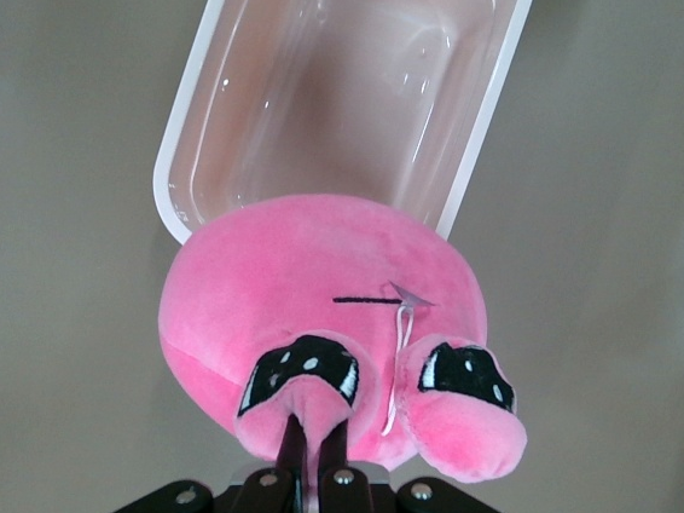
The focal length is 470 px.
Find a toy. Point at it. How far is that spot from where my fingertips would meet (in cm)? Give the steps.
Where the fingertips would meet: pixel (317, 441), depth ~ 16.4 cm
Toy: pixel (325, 310), depth ~ 19.4 cm
Forward = object depth - fingertip depth = 19.4 - 16.4 = 3.0 cm
Right of the fingertips ~ 0.1 cm
Down from the fingertips ~ -4.3 cm
Straight-line distance = sqrt(forward**2 + right**2 + down**2) = sqrt(3.0**2 + 0.1**2 + (-4.3)**2) = 5.2 cm
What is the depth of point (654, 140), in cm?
51.9
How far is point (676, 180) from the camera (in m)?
0.523
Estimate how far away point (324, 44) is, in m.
0.496
